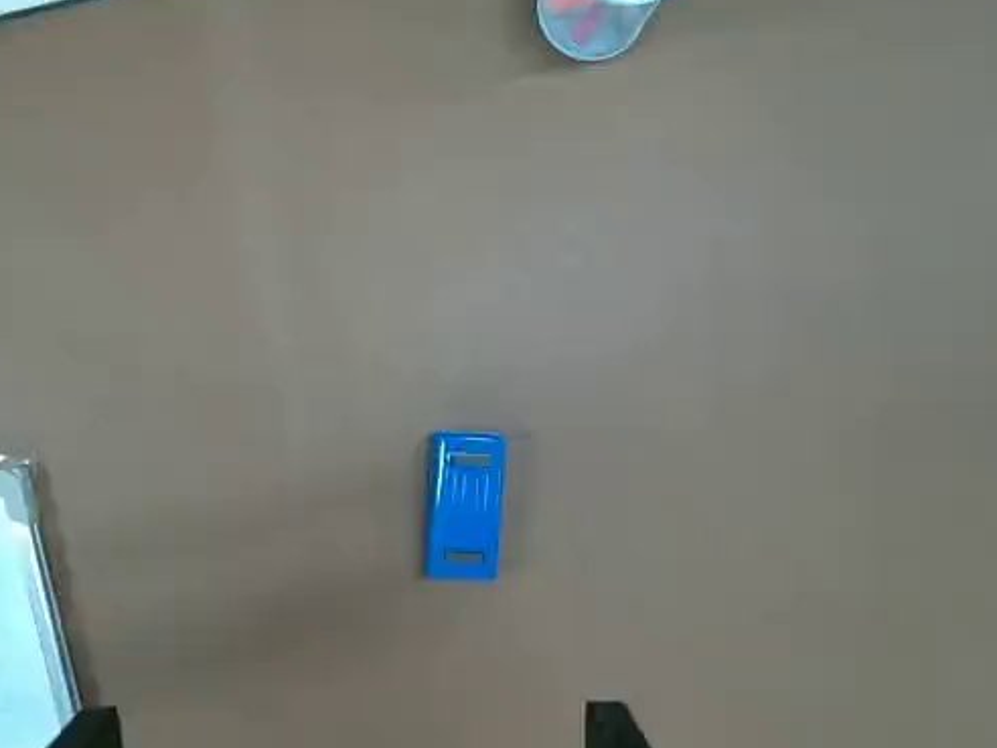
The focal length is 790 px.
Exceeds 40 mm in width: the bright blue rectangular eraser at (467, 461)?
Yep
